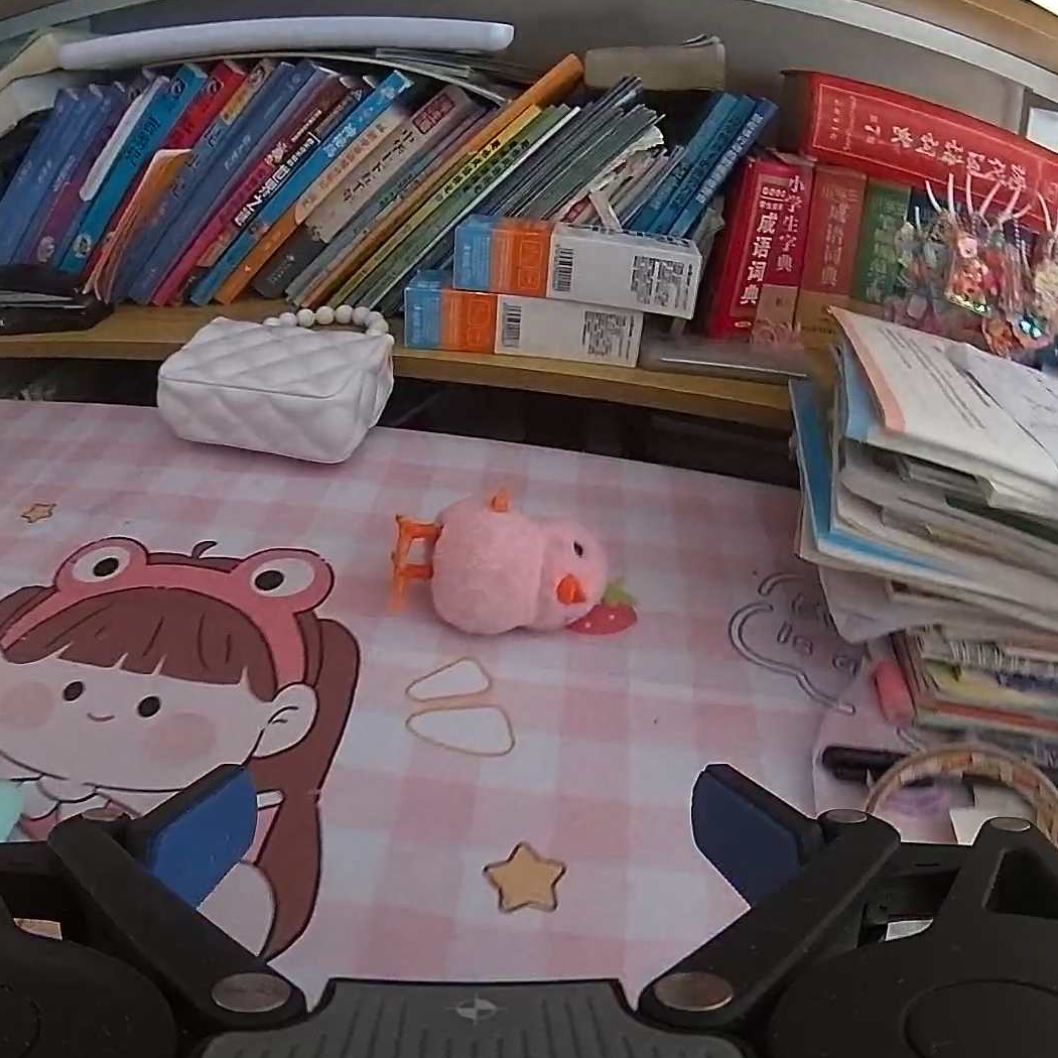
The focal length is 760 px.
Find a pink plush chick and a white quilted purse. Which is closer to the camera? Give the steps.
Pink plush chick: at (500, 568), depth ≈ 29.0 cm
White quilted purse: at (293, 391), depth ≈ 37.4 cm
Compare the depths: 29.0 < 37.4
Closer: pink plush chick
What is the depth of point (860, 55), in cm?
45.2
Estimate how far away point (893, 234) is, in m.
0.44
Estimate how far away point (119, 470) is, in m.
0.41
